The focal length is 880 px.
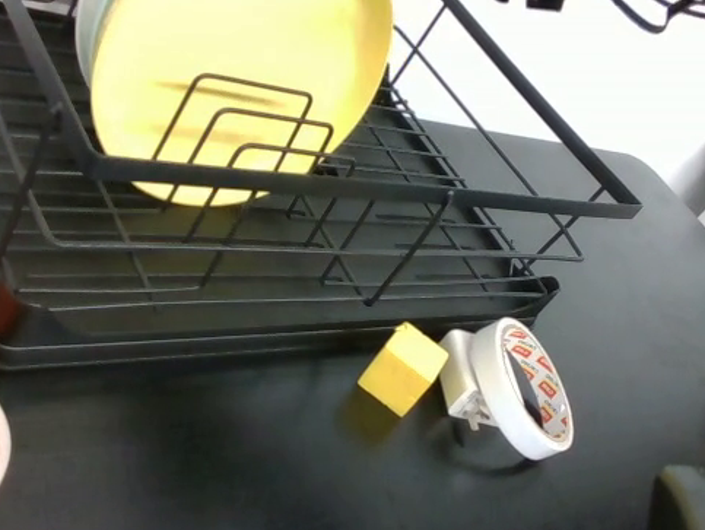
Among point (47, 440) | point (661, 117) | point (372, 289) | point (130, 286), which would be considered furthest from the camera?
point (661, 117)

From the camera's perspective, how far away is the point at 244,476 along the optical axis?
0.45 meters

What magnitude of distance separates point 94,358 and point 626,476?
0.38 m

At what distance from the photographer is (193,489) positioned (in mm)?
423

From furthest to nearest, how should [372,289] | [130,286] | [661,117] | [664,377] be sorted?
1. [661,117]
2. [664,377]
3. [372,289]
4. [130,286]

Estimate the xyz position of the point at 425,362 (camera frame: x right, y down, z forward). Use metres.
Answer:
(0.045, 0.060, 0.536)

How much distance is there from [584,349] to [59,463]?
0.46 metres

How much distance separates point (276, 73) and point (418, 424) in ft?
0.79

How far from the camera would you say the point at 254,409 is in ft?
1.59

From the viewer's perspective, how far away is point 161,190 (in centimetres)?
55.0

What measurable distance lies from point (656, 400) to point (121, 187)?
0.46m

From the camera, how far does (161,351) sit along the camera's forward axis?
0.48 m

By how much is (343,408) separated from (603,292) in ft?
1.31

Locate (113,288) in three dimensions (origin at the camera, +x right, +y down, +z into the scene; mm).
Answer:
(-130, 13, 484)

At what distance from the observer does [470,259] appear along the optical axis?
73.4cm

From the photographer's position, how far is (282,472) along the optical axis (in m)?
0.46

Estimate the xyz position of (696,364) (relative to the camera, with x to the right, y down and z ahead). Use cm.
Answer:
(32.1, 9.3, 81.6)

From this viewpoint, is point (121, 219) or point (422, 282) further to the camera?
point (422, 282)

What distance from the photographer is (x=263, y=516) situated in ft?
1.42

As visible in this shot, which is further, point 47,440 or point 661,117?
point 661,117

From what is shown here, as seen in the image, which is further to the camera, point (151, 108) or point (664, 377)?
point (664, 377)

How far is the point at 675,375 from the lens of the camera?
77.5 centimetres

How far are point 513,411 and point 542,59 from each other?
0.50 metres
